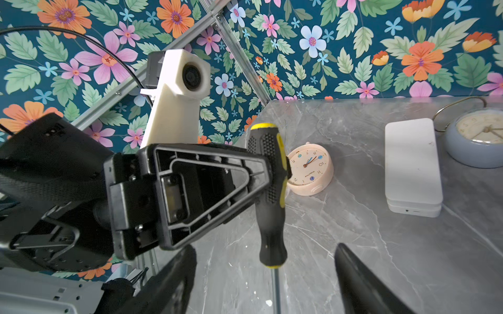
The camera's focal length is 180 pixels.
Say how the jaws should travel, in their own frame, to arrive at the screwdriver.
Shift 0.6 cm to the right, 0.8 cm up and 1.5 cm forward.
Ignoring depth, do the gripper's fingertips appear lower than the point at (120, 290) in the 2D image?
No.
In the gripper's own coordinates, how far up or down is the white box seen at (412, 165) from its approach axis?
The up/down move of the end effector in its own frame that lines it up with the white box seen at (412, 165) is 5.8 cm down.
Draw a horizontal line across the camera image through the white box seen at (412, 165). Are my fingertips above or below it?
In the camera image, the fingertips are below the white box seen at (412, 165).
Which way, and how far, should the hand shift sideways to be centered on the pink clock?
11.8 cm to the right or so.
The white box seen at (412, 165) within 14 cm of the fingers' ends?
no
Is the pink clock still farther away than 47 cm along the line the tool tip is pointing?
no
